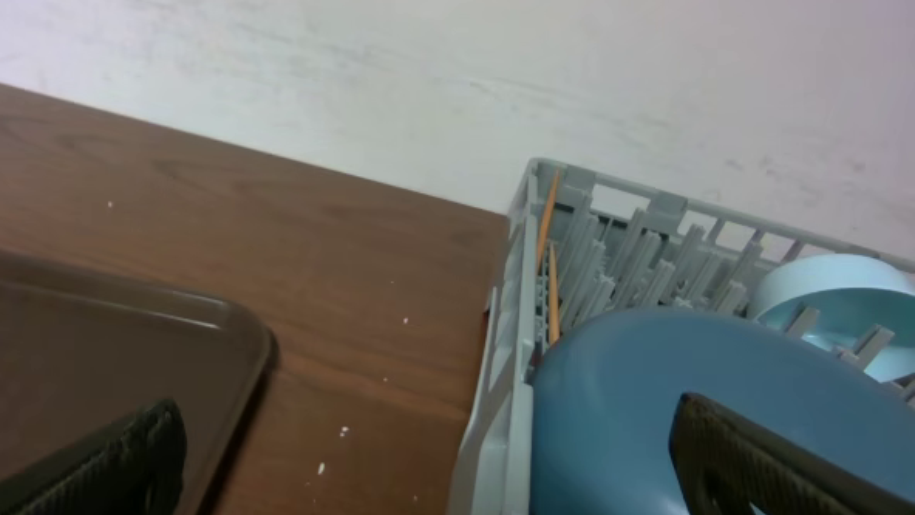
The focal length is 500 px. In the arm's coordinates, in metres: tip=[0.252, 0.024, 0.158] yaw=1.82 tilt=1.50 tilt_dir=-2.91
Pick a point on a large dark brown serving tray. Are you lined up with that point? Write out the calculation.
Large dark brown serving tray: at (65, 344)
Spot straight below the gripper: below the image
Gap right in the image ≈ -0.188 m
Gap up in the image ≈ 0.172 m
Image right, in the arm's axes = (cos(yaw), sin(yaw)) = (cos(1.82), sin(1.82)) = (-0.247, 0.969)
Image up, in the arm's axes = (-sin(yaw), cos(yaw)) = (-0.969, -0.247)
Move = gap right × image right + gap up × image up = -0.188 × (-0.247, 0.969) + 0.172 × (-0.969, -0.247) = (-0.120, -0.225) m
Target = tip + move = (0.252, 0.024) + (-0.120, -0.225) = (0.132, -0.201) m
Length of the move = √((-0.120)² + (-0.225)²) = 0.255 m
Lined up (within 0.02 m)? 0.255 ≥ 0.02, so no
